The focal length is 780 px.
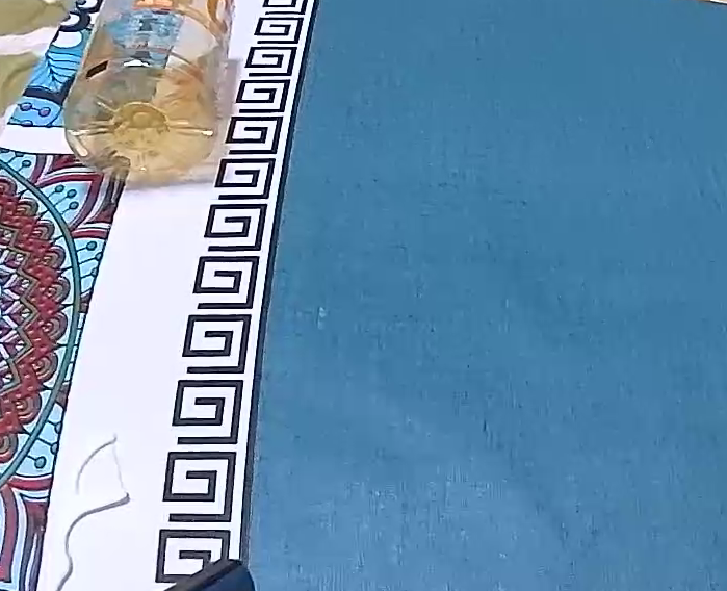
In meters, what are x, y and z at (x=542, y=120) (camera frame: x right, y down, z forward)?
(0.075, -0.077, 0.323)

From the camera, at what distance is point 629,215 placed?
293 mm

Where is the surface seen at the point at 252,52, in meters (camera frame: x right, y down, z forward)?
(-0.054, -0.112, 0.346)

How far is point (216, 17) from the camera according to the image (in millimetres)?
291

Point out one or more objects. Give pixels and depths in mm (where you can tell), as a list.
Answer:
- blue cloth (519, 289): 270 mm
- yellowish clear jar (150, 73)

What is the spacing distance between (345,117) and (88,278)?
0.12 metres

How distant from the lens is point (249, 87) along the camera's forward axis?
330 mm

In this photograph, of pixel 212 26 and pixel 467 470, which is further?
pixel 212 26

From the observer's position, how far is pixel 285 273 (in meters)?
0.27

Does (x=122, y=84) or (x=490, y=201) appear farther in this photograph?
(x=490, y=201)

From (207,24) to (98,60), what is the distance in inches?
1.85

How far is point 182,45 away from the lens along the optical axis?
268mm

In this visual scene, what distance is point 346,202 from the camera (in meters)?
0.29

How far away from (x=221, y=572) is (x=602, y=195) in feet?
0.74

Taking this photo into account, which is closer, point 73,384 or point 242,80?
point 73,384

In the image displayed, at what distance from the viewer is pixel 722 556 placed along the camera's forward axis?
21.2 cm

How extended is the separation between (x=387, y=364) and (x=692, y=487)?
0.11 metres

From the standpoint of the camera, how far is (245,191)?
295 millimetres
